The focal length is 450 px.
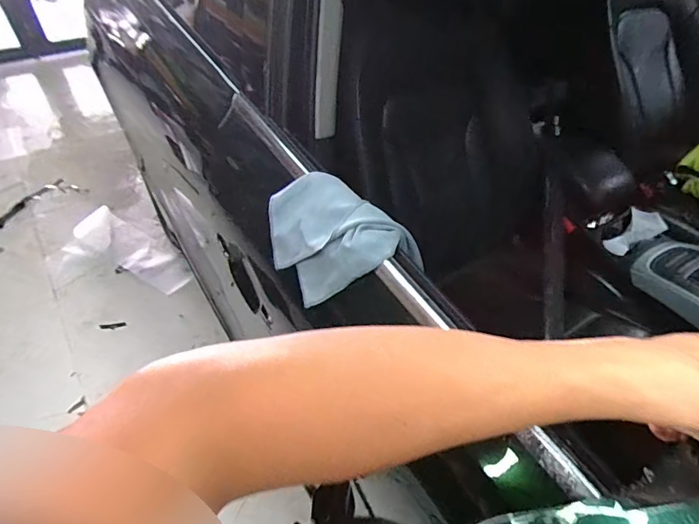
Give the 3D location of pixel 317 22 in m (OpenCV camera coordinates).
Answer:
(-0.046, -0.352, 0.666)

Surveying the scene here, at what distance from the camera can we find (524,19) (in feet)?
3.537

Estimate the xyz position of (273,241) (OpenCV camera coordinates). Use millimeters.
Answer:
(-97, -26, 590)

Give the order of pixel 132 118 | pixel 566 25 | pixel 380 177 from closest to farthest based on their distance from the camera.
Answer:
pixel 380 177
pixel 566 25
pixel 132 118

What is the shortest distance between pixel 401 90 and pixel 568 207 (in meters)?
0.529

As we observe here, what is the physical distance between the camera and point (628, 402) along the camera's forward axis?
0.613ft

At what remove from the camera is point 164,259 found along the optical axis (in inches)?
81.65

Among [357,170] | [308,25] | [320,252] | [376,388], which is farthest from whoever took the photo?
[357,170]

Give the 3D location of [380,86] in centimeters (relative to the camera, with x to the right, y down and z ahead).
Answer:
(6.7, -36.8, 94.6)

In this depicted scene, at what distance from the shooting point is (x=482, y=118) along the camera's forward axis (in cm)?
109.2

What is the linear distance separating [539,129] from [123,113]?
1194 mm

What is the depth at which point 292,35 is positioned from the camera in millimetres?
644

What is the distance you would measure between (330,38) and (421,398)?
642mm

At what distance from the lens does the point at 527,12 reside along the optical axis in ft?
3.540

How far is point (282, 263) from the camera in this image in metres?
0.581

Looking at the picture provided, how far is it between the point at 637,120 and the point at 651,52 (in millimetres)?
248

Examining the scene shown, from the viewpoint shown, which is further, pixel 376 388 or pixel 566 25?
pixel 566 25

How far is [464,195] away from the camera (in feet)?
3.732

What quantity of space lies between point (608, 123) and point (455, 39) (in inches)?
19.03

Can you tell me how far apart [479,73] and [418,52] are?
175 mm

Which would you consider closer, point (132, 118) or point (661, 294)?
point (661, 294)

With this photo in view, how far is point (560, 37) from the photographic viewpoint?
110.4cm
